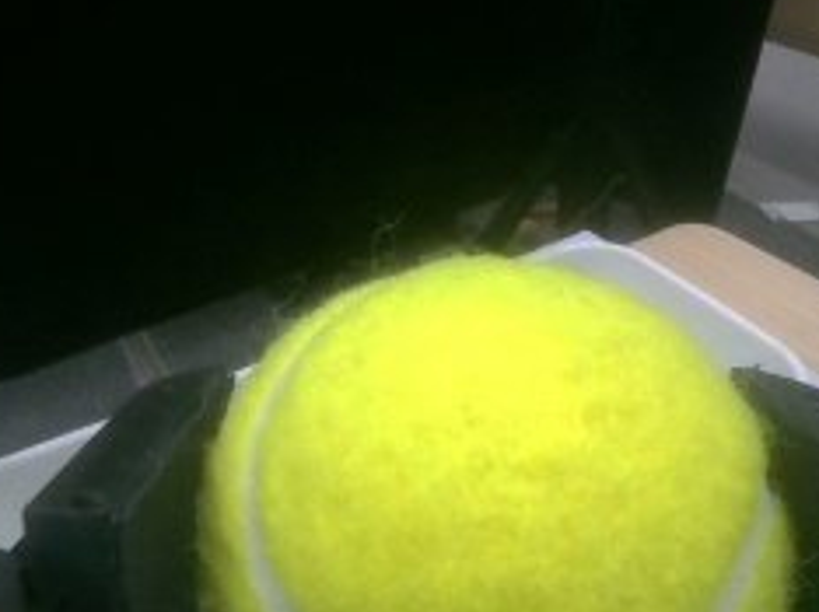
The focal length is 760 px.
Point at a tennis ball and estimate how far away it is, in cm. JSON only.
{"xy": [495, 547], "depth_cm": 6.4}
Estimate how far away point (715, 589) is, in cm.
6.9
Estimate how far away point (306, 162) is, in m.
1.28
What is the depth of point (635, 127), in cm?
140.7
